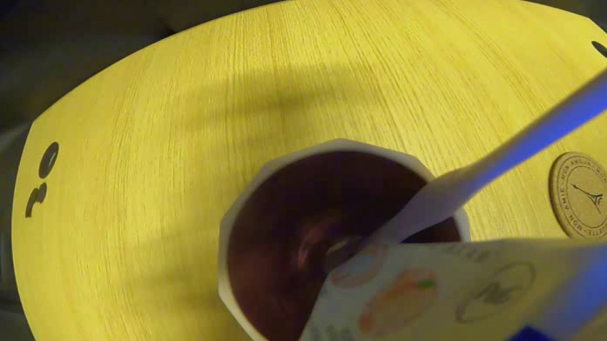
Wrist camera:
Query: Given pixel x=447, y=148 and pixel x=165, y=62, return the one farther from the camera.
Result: Farther: pixel x=165, y=62
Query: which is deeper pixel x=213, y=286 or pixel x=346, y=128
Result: Pixel x=346, y=128.
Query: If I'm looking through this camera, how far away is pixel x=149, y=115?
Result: Somewhere near 24.4 centimeters.
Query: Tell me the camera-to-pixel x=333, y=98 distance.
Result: It's roughly 21.8 centimeters from the lens.
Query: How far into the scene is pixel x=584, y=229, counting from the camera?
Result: Estimated at 14.0 centimeters.
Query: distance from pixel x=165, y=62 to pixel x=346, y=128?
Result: About 23.4 centimeters, straight-line.
